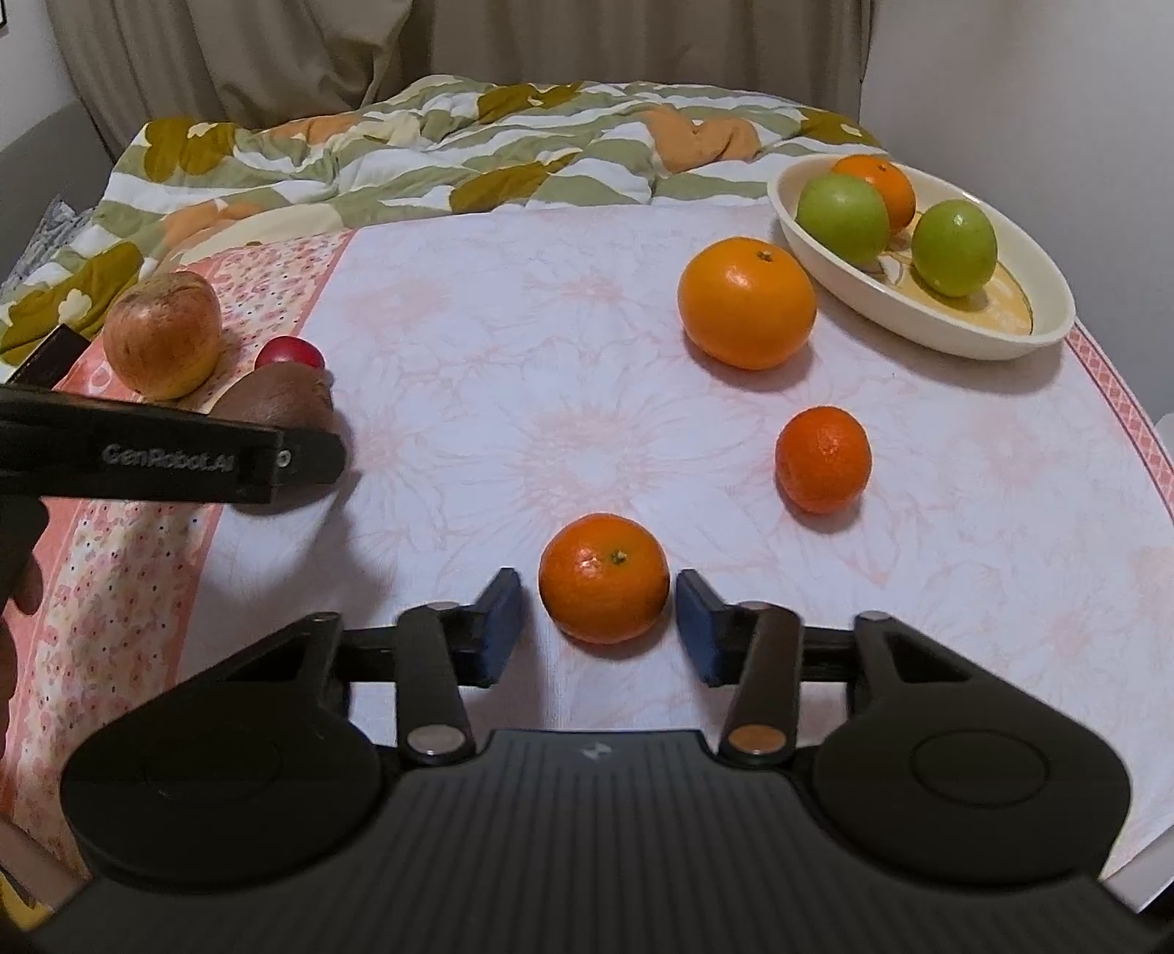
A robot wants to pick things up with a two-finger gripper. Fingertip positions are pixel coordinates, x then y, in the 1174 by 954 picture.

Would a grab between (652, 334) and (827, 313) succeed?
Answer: Yes

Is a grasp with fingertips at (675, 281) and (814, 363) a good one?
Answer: Yes

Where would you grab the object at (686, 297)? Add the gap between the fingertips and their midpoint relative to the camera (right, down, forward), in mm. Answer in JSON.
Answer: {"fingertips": [[639, 300], [842, 331]], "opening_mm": 89, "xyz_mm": [63, -58, 223]}

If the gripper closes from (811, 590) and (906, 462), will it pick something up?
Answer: No

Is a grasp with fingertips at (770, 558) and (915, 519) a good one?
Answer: No

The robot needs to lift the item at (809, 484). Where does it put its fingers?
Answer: [[751, 521], [889, 476]]

